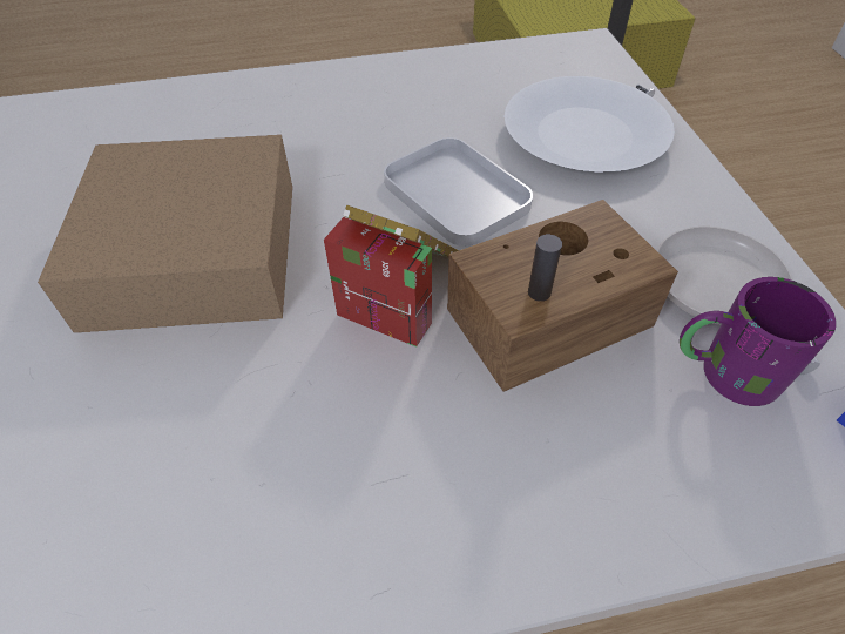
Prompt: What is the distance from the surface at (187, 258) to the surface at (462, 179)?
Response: 334 mm.

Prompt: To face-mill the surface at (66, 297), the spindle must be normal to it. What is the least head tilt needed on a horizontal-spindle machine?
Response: 0 degrees.

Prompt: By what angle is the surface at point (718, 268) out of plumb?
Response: 90 degrees.

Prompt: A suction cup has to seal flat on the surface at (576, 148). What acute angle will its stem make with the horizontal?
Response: 90 degrees.

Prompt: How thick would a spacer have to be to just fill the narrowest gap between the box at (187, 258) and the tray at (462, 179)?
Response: 108 mm.

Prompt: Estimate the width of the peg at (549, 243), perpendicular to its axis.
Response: 19 mm.

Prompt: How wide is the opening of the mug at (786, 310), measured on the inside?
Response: 63 mm.

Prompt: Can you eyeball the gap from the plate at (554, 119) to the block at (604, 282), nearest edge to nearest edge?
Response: 113 mm.

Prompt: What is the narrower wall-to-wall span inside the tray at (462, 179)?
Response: 111 mm.

